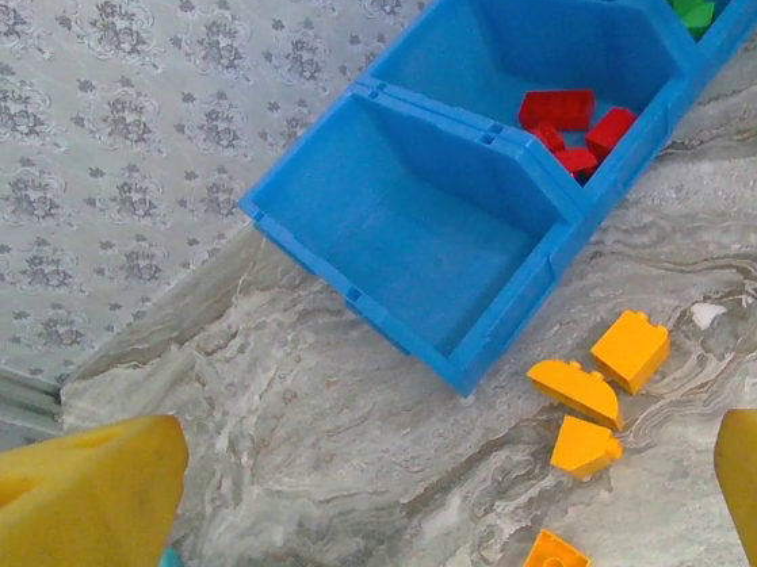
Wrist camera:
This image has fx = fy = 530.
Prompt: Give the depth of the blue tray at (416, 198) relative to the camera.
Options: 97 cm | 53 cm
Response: 53 cm

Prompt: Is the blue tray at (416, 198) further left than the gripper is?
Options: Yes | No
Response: Yes

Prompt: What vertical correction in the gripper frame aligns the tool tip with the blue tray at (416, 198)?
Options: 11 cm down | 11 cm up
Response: 11 cm down

